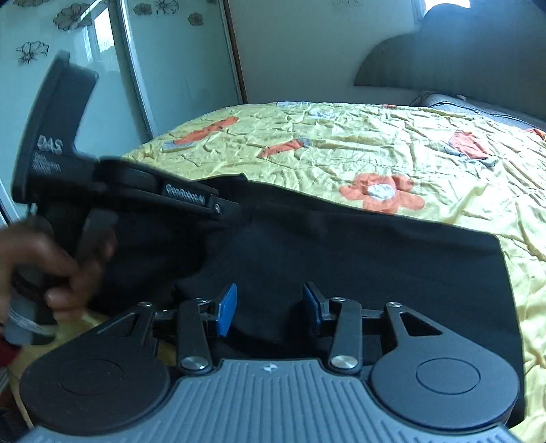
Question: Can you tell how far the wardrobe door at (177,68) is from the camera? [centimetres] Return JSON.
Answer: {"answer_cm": 103.8}

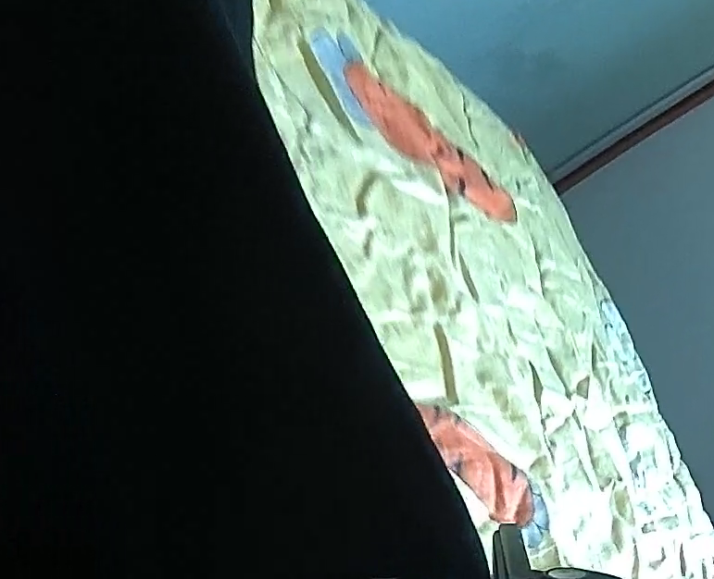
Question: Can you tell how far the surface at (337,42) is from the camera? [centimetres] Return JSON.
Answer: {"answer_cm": 44.9}

